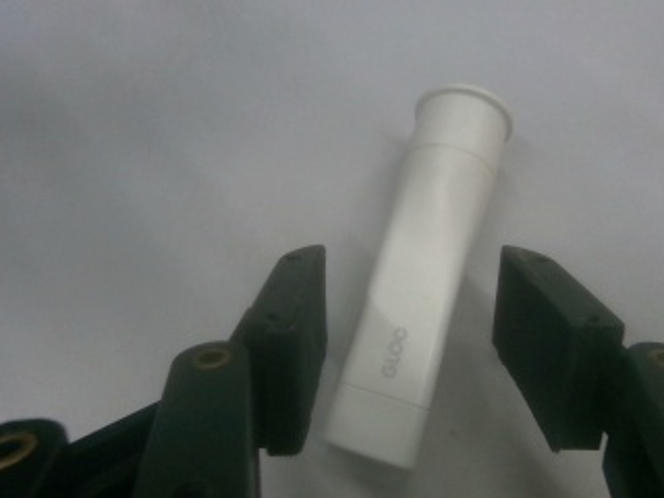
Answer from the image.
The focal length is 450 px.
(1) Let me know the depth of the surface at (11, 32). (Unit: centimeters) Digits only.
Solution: 18.0
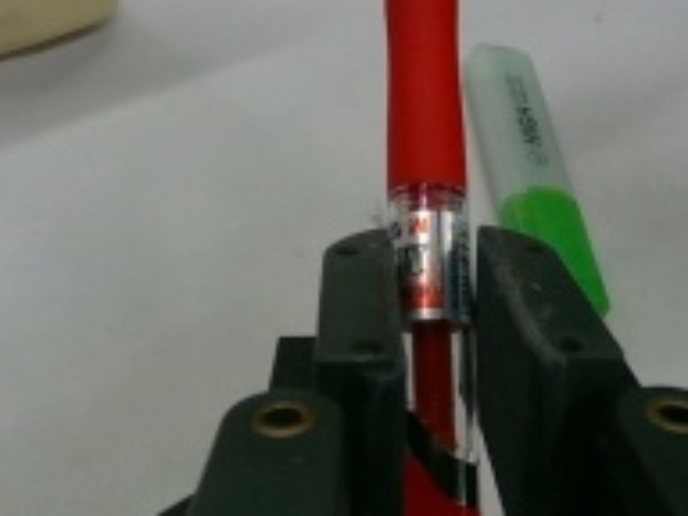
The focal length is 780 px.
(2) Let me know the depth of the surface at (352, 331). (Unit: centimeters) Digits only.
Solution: 7.8
